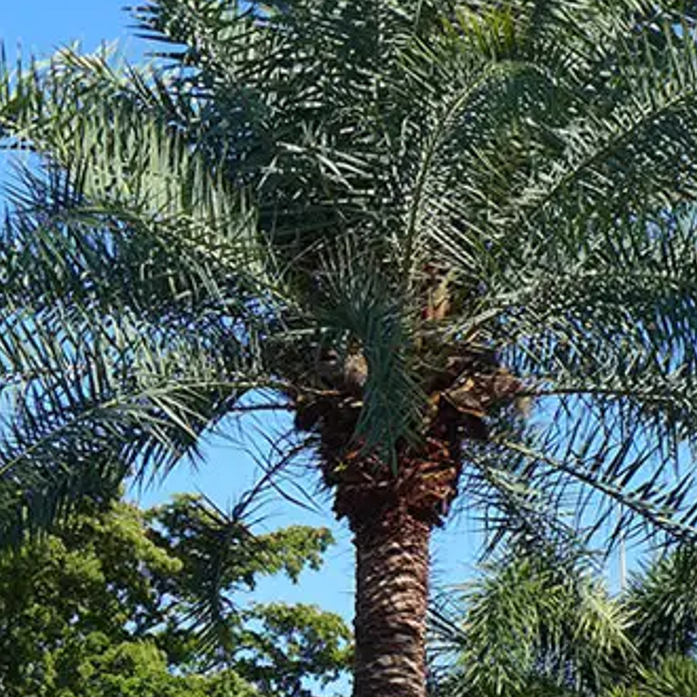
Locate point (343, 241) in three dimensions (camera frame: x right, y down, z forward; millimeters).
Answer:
(-35, -718, 12940)

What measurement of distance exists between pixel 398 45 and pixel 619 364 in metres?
2.61

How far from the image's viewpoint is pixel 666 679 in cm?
1924

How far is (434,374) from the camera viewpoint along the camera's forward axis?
42.5 feet

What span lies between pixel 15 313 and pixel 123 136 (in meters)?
1.36

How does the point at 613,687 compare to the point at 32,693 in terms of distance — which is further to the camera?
the point at 32,693

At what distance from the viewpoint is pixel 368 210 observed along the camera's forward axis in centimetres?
1274

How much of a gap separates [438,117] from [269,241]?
160cm

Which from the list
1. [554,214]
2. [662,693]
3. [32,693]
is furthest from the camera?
[32,693]

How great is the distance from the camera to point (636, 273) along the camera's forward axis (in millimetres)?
12343

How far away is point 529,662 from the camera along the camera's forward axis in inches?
807

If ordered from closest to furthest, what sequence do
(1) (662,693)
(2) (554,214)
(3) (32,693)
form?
(2) (554,214) → (1) (662,693) → (3) (32,693)

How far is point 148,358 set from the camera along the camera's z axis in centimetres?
1248

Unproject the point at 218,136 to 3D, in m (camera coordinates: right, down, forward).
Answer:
(-0.89, -1.46, 13.30)

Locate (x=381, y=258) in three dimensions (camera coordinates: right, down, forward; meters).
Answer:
(0.22, -0.60, 12.85)

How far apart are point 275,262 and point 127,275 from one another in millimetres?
981

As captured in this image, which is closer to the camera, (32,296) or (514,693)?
(32,296)

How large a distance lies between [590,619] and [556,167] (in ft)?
20.6

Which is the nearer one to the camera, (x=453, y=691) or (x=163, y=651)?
(x=453, y=691)

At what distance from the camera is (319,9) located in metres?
12.9

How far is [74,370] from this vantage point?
12721 millimetres

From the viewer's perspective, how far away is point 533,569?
1607 cm

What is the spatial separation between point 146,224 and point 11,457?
205cm
